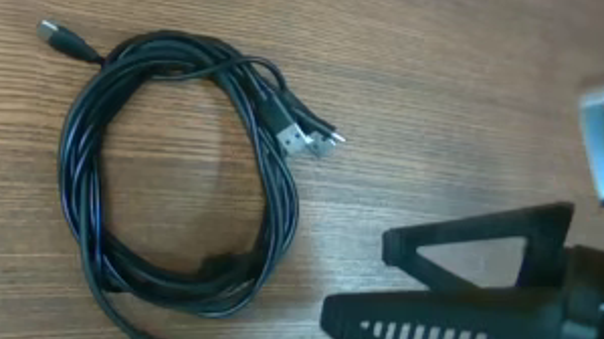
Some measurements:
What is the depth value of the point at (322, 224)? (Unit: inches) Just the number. 14.1
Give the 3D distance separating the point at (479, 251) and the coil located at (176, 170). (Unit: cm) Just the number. 21.0
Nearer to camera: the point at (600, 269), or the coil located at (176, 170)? point at (600, 269)
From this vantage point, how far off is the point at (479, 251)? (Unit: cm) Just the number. 42.8
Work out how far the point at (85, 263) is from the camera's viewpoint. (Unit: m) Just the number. 0.275
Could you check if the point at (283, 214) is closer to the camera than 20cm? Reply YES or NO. NO.
